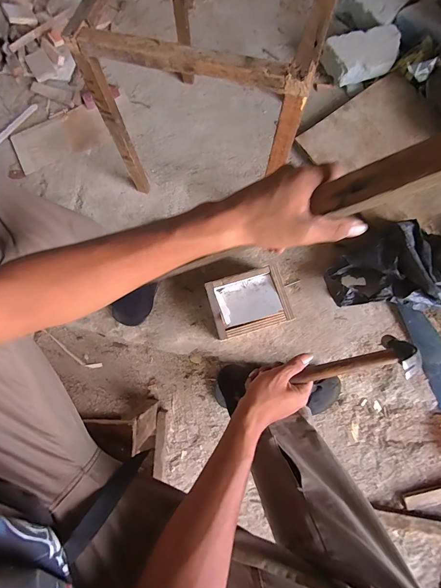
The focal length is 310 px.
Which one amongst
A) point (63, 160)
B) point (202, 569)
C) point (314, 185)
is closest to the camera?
point (314, 185)

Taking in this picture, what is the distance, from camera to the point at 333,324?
0.721 metres

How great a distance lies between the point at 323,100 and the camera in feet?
2.730

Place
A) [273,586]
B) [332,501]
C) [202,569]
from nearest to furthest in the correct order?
[202,569], [273,586], [332,501]

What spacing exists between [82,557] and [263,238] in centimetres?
38.0

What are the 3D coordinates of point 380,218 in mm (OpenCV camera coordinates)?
(393, -189, 749)

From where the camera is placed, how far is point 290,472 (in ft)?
1.575

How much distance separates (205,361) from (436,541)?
58.9cm

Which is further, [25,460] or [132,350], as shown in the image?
[132,350]

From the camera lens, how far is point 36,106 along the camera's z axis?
82.5cm

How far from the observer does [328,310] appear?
0.725 m

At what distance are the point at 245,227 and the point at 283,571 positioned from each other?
15.10 inches

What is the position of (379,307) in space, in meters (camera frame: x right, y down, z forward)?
(0.371, 0.027, 0.732)

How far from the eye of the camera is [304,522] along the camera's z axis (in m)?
0.432

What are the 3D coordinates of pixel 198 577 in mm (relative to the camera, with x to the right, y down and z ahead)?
(-22, 275, 322)

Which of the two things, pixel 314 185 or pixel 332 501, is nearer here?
pixel 314 185

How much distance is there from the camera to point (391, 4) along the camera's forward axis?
0.820 meters

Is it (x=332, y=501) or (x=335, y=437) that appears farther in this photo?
(x=335, y=437)

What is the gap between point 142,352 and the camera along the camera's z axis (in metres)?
0.741

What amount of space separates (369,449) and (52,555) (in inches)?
25.11

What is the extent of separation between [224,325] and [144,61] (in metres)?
0.455

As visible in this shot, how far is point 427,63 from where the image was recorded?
2.412 ft

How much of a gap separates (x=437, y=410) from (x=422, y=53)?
0.894 metres
